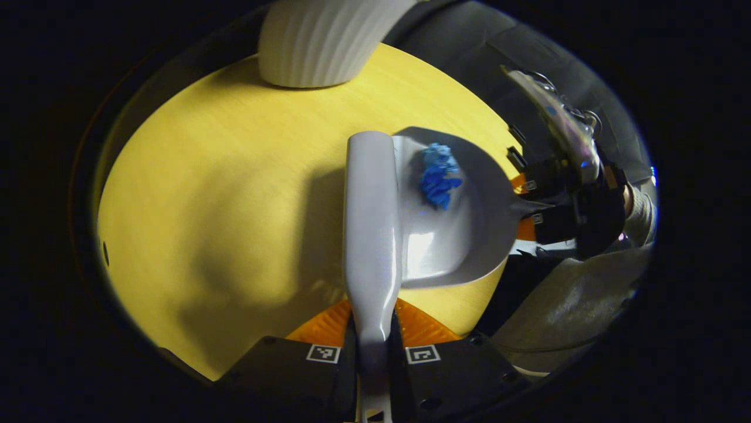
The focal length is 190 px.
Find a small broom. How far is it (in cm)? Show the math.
Location: (371, 223)
Opposite edges: (345, 277), (401, 277)
Apparent span = 401 - 345 = 56 px
Physical span ~ 3.0 cm
Depth = focal length * physical span / apparent span = 190 * 3.0 / 56 = 10.2 cm
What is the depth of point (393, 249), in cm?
9.7
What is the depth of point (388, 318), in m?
0.089
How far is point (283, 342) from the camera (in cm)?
6.1
